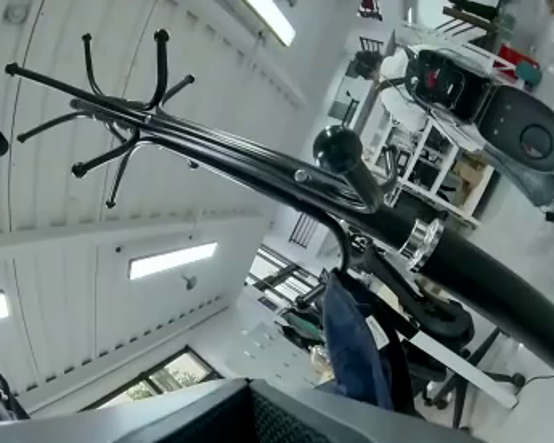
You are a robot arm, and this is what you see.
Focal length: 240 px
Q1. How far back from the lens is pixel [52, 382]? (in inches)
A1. 63.3 inches, roughly.

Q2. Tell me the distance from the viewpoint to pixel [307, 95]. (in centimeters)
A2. The camera is 370.3 centimeters from pixel [307, 95].

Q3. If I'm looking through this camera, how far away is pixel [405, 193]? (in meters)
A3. It's 3.165 meters away.

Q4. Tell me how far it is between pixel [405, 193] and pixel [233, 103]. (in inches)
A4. 95.7 inches

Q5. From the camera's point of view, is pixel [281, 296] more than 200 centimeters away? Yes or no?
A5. Yes.

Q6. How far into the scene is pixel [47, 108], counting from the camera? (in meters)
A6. That's 1.092 meters.

